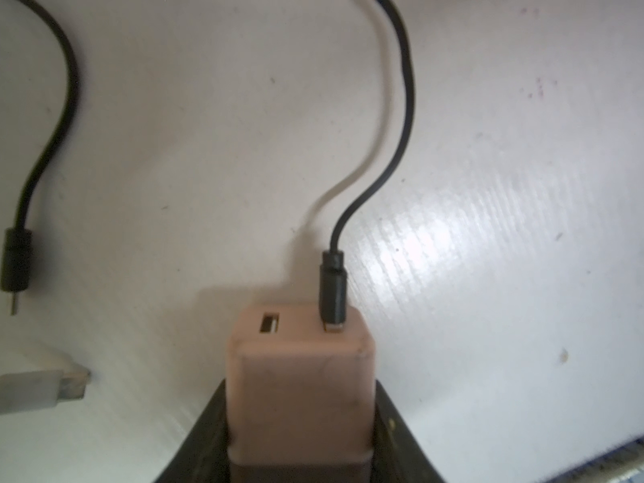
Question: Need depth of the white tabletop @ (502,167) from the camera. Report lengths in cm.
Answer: Approximately 8.7 cm.

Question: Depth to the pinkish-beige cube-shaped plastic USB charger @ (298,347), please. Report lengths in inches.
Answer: Close to 2.7 in.

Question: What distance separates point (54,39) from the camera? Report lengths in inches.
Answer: Roughly 2.6 in from the viewpoint.

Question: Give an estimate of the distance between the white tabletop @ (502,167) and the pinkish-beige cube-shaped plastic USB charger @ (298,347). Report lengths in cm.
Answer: I get 7.8 cm.

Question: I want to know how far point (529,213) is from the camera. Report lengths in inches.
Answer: Roughly 3.6 in.

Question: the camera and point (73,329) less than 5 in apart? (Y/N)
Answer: Y

